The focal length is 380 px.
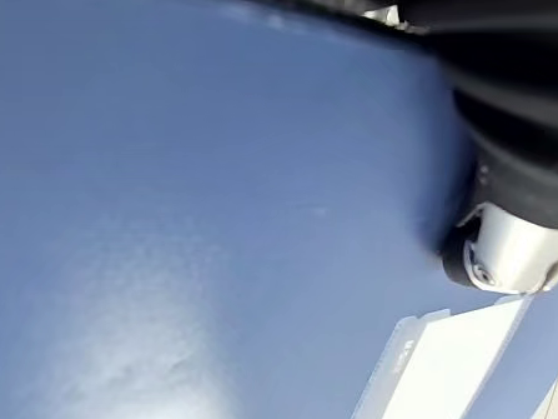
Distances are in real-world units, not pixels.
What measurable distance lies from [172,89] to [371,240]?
0.05 meters

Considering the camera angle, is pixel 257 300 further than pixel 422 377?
No

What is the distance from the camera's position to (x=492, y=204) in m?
0.07

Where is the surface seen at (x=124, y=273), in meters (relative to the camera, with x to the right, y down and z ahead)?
(-0.025, 0.010, 0.068)

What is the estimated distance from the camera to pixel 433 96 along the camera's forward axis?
66 millimetres

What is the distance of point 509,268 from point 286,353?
5.5 cm

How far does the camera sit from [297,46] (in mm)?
56

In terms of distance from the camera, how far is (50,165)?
5.8 cm

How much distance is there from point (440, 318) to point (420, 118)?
6.5 centimetres

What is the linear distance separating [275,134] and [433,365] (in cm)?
10.2

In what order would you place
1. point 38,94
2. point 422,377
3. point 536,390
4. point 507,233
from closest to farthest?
point 38,94
point 507,233
point 422,377
point 536,390

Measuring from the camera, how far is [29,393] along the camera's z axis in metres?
0.07

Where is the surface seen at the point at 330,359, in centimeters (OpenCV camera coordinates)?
(1.3, 3.9, 9.8)

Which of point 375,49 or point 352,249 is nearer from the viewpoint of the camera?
point 375,49

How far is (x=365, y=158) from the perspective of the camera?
0.07 metres

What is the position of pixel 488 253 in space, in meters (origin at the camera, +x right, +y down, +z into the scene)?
(0.047, 0.010, 0.080)

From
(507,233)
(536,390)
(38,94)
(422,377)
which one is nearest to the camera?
(38,94)

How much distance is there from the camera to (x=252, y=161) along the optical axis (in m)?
0.06

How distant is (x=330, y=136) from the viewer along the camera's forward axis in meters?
0.07

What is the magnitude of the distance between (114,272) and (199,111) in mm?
30

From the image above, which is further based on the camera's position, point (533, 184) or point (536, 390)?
point (536, 390)

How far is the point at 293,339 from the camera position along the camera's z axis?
89 mm

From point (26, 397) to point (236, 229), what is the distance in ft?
0.15
